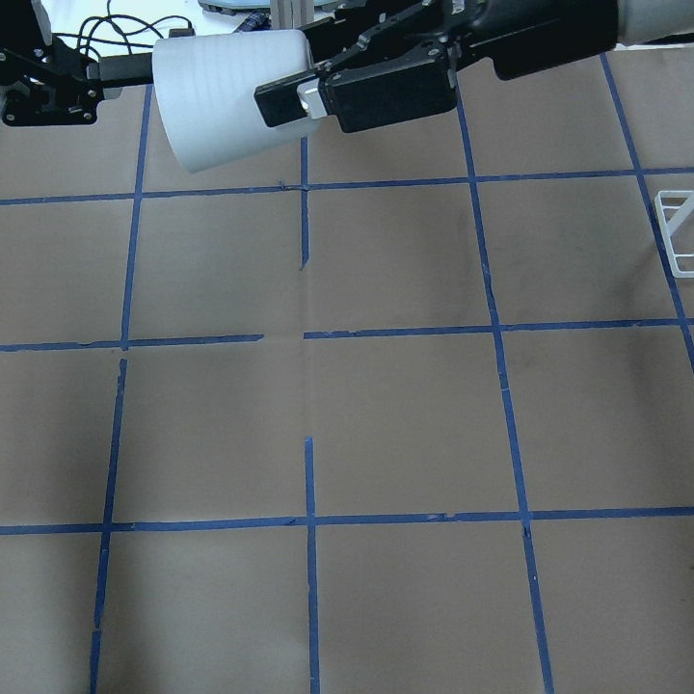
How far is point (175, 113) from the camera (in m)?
0.371
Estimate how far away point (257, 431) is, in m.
0.833
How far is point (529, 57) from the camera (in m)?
0.330
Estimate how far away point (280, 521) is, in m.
0.786
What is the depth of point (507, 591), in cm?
74.4
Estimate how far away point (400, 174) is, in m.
0.984
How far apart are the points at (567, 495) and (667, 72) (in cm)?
69.5
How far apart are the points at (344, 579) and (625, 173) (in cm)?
68.4
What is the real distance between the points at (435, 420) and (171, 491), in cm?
33.2
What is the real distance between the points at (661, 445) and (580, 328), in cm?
17.0
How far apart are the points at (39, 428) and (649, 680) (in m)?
0.750
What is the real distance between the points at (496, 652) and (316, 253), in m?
0.538
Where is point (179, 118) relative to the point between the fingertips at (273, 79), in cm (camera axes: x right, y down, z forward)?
-5.1, 2.9, -2.0
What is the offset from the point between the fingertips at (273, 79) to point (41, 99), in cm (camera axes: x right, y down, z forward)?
-15.0, -0.4, 4.2
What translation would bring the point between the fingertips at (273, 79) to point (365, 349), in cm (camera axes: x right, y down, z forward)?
10.6, 15.9, 47.8
